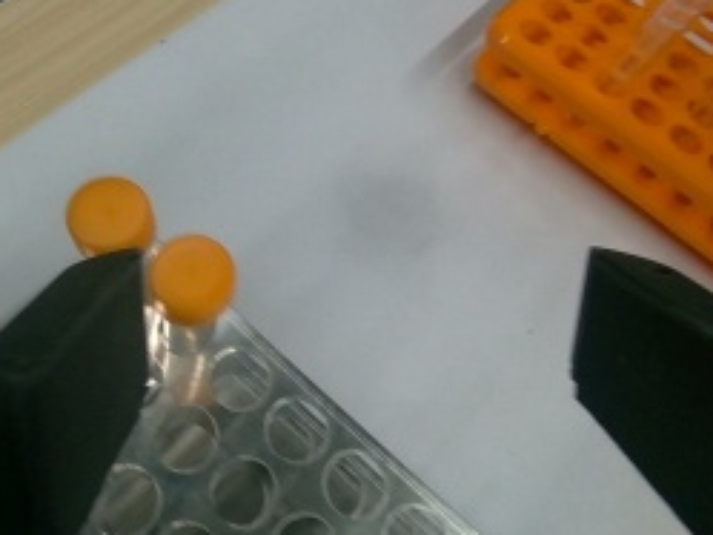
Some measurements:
the spot at pixel column 124, row 12 range from camera	0.355m
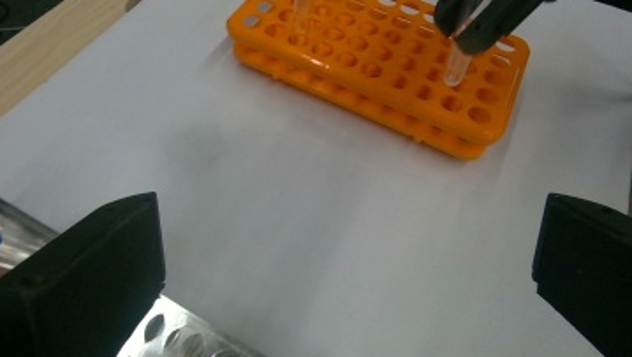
the spot at pixel column 180, row 23 range from camera	0.387m
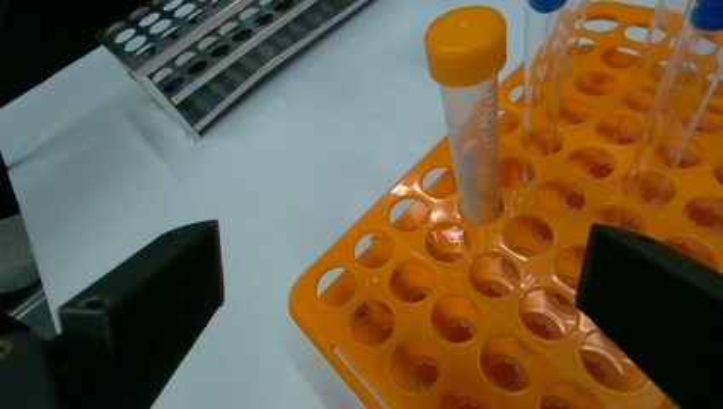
the spot at pixel column 633, row 120 range from camera	0.163m
